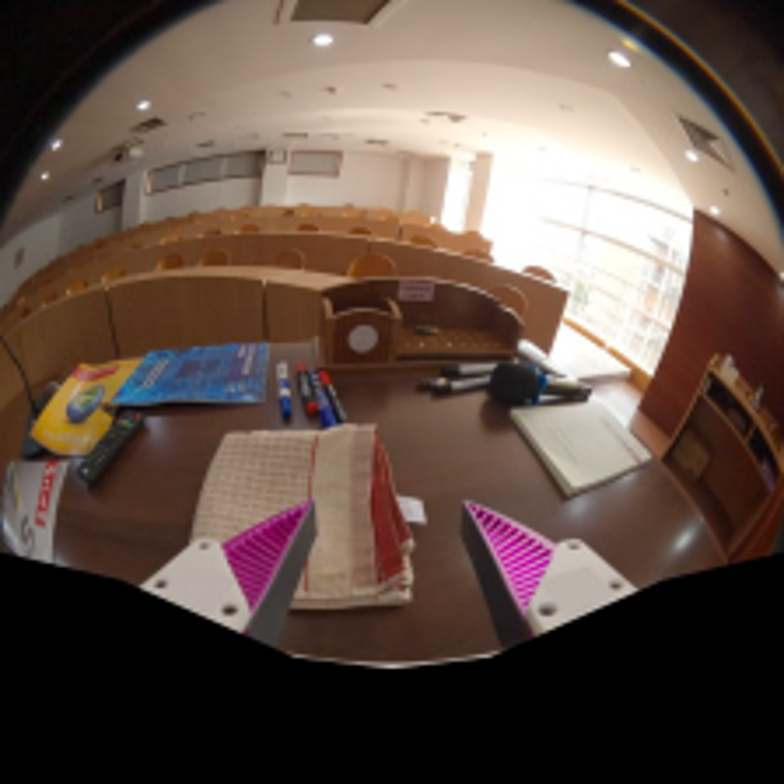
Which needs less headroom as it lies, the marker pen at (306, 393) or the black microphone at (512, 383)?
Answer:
marker pen
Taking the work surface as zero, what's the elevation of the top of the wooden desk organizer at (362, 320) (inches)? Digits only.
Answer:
5.0
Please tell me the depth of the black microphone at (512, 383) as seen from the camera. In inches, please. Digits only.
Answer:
19.3
